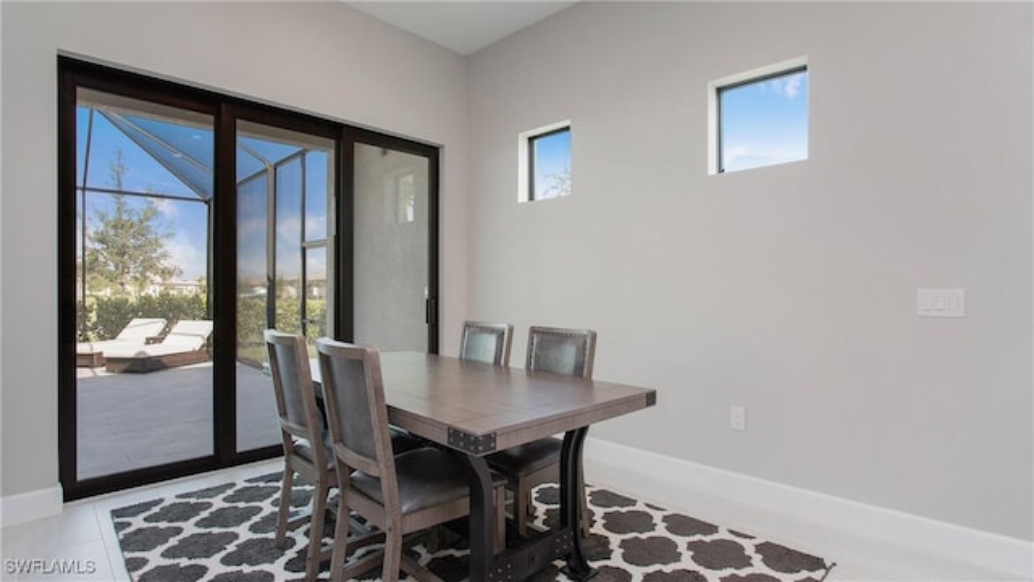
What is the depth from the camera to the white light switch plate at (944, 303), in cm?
239.1
